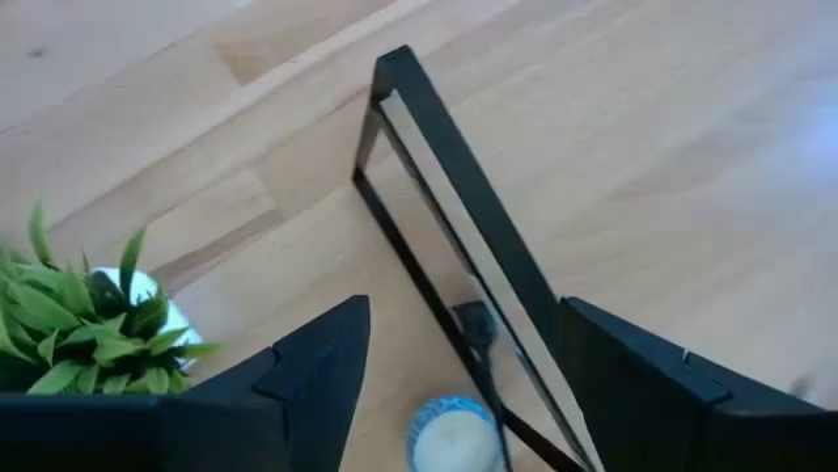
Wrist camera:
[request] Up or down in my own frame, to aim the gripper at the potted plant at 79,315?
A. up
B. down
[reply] B. down
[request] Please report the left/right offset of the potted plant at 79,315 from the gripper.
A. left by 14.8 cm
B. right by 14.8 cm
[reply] A. left by 14.8 cm
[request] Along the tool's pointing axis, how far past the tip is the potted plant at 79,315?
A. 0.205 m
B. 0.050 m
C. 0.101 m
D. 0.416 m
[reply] B. 0.050 m
